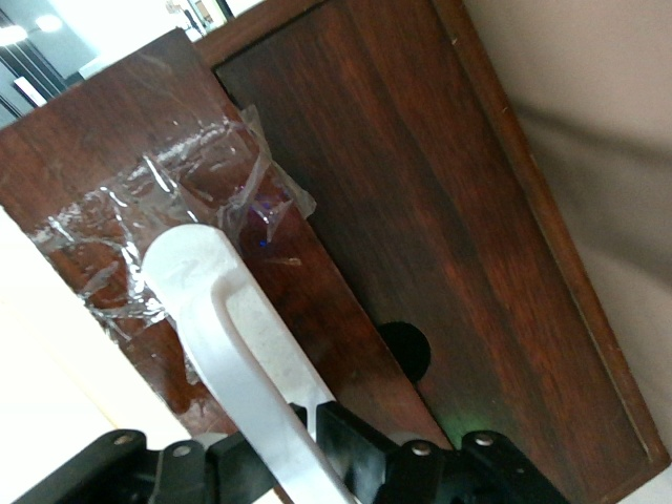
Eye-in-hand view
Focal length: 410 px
depth at the point at [538, 223]:
220 mm
the point at [589, 119] depth:
163 mm
distance from camera to the point at [599, 63]:
144 mm
closest between the point at [522, 240] and the point at [422, 486]:
the point at [422, 486]
estimated depth of the point at [368, 174]:
196 mm
camera depth of the point at [347, 71]:
183 mm
